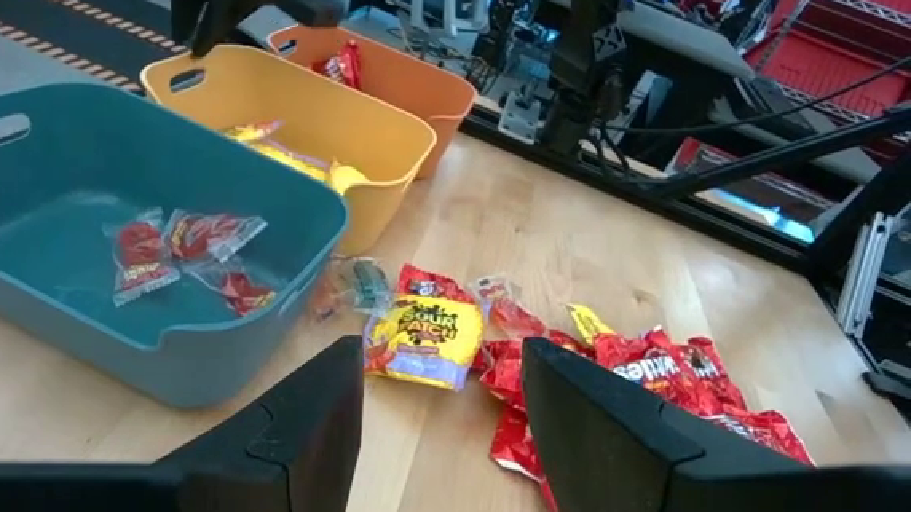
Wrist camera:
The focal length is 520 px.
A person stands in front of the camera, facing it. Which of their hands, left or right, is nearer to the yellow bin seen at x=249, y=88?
right
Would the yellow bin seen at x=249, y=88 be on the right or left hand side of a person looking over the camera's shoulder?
left
